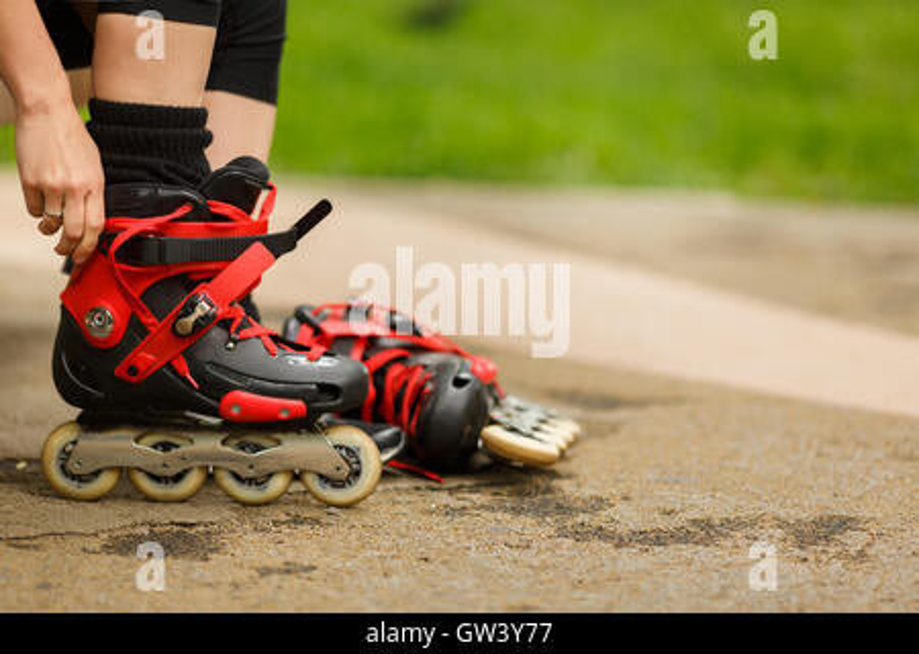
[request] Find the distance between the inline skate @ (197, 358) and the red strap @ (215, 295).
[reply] 0.06 m
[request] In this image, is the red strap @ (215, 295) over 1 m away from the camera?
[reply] yes
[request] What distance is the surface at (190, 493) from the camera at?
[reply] 1.83 m
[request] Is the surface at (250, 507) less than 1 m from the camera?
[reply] no
